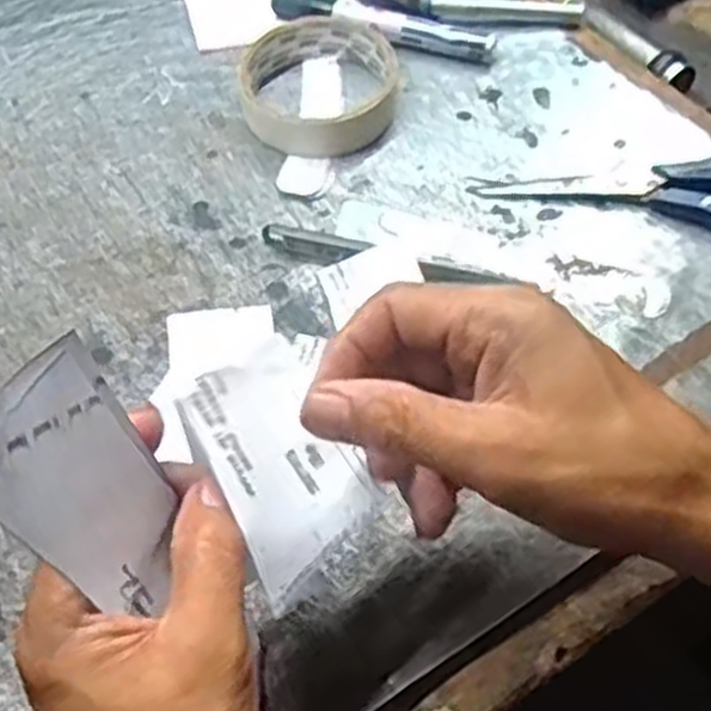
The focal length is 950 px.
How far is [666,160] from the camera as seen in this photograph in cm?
47.4

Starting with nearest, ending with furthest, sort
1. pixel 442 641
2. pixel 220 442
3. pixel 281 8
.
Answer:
pixel 220 442 < pixel 442 641 < pixel 281 8

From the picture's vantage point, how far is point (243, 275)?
45.4 cm

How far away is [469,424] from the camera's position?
0.916 feet

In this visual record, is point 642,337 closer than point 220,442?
No

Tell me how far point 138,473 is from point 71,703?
0.070m

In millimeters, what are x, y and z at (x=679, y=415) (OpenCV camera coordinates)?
(95, 18, 280)

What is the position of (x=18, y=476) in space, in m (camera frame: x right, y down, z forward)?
(-0.087, 0.031, 0.243)

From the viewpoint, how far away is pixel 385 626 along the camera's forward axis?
0.351 meters

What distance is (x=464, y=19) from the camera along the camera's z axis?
21.64 inches

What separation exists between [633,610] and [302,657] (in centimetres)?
12.7

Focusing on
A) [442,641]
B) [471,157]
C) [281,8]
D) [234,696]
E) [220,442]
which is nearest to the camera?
[234,696]

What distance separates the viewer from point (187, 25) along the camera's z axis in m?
0.554

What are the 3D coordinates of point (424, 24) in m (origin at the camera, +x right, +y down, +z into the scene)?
(0.039, -0.186, 0.535)

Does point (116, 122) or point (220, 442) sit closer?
point (220, 442)

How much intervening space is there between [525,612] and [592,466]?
0.104m

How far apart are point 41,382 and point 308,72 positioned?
1.082 ft

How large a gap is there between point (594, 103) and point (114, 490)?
352mm

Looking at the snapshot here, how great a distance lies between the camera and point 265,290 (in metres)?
0.449

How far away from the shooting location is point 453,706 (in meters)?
0.342

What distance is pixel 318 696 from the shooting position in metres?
0.340

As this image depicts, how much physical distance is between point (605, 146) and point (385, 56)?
12.8 cm

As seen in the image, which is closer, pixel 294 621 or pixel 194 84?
pixel 294 621
